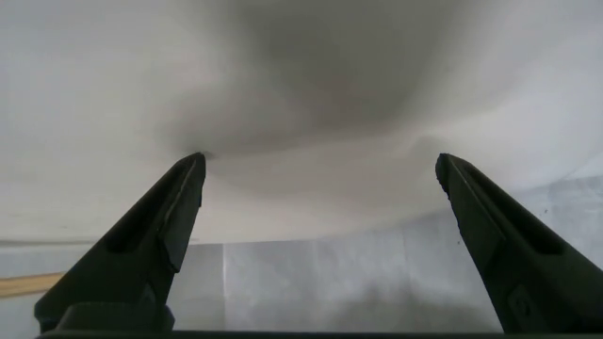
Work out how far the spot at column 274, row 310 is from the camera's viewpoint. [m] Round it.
About 0.83 meters from the camera.
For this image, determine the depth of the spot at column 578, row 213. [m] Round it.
Close to 0.53 meters.
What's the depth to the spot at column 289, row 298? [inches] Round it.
It's 32 inches away.
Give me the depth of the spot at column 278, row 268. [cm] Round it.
Close to 84 centimeters.
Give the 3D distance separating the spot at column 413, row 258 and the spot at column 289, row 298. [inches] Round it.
Just about 14 inches.
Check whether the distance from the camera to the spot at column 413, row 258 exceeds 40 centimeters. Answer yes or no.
yes
